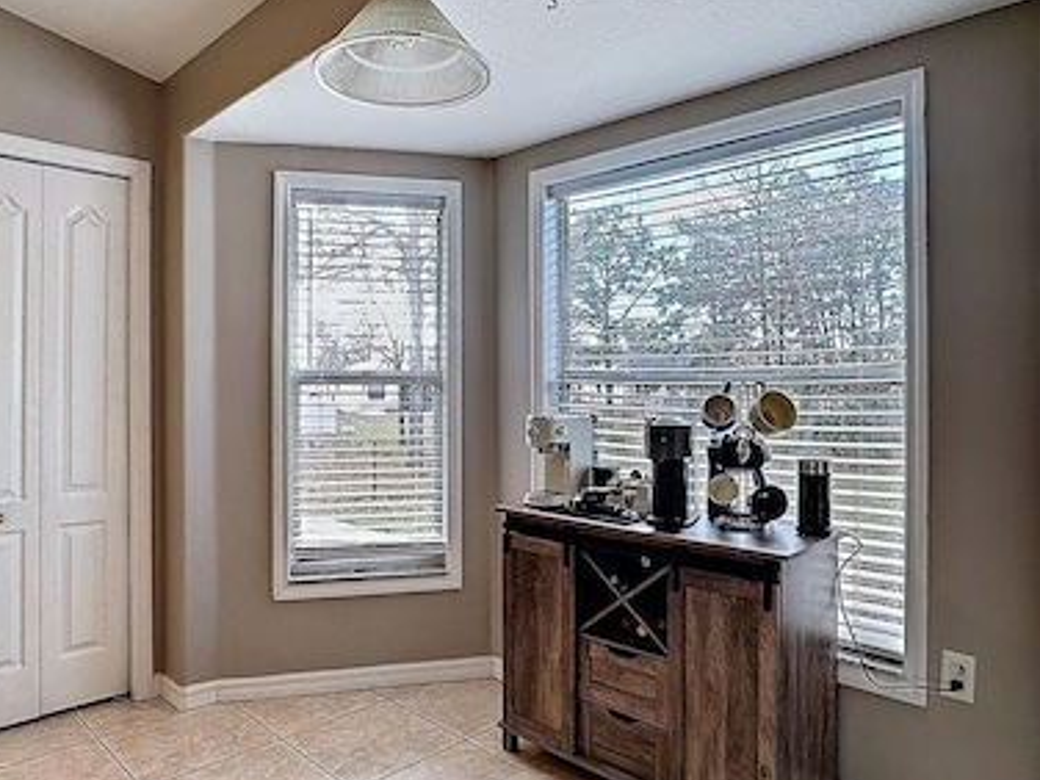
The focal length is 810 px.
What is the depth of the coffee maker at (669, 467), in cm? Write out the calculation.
Opposite edges: (667, 418), (672, 530)
True span ≈ 34.9 cm
Span in the image = √((672 - 667)² + (530 - 418)²) = 112 px
Distance = focal length × true span / span in the image = 810 × 34.9 / 112 = 252.4 cm
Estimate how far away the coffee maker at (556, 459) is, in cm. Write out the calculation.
Opposite edges: (560, 414), (560, 505)
True span ≈ 31.5 cm
Span in the image = 505 - 414 = 91 px
Distance = focal length × true span / span in the image = 810 × 31.5 / 91 = 280.4 cm
